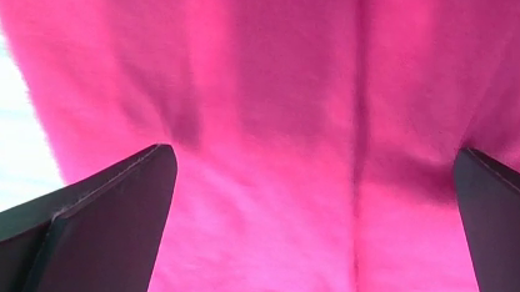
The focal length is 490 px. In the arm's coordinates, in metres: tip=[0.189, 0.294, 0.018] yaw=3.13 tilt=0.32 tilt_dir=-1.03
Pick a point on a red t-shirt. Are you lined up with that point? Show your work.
Red t-shirt: at (331, 26)
Going straight down, the gripper lands at: (311, 157)
Error right in the picture ≈ 0.006 m
Error up in the picture ≈ 0.043 m
Picture right, in the arm's axes = (cos(yaw), sin(yaw)) = (cos(3.13), sin(3.13)) = (-1.000, 0.012)
Picture up, in the arm's axes = (-sin(yaw), cos(yaw)) = (-0.012, -1.000)
Move = error right × picture right + error up × picture up = 0.006 × (-1.000, 0.012) + 0.043 × (-0.012, -1.000) = (-0.007, -0.043) m
New position = tip + move = (0.189, 0.294) + (-0.007, -0.043) = (0.182, 0.251) m
Distance to move = √((-0.007)² + (-0.043)²) = 0.044 m
Lined up (within 0.02 m)? 0.044 ≥ 0.02, so no
